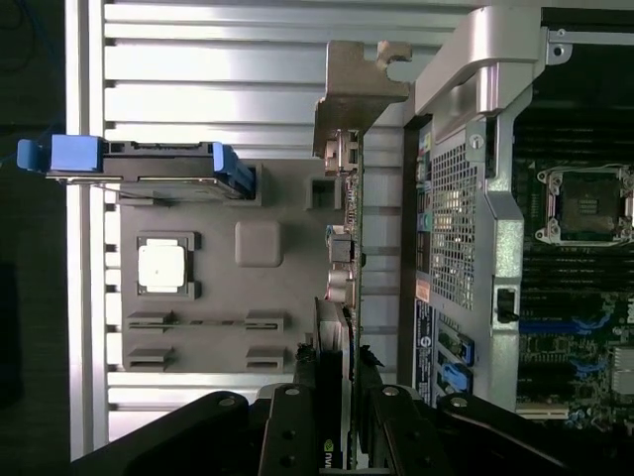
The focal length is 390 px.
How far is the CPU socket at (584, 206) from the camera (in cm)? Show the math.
Real size ≈ 7.4 cm
Edges: (584, 168), (584, 245)
Size in pixels = 245 − 168 = 77 px
Depth = focal length × real size ÷ size in pixels = 390 × 7.4 ÷ 77 = 37.5 cm
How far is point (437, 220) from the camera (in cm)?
31.8
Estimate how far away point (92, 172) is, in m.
0.225
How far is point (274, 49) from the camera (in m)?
0.378
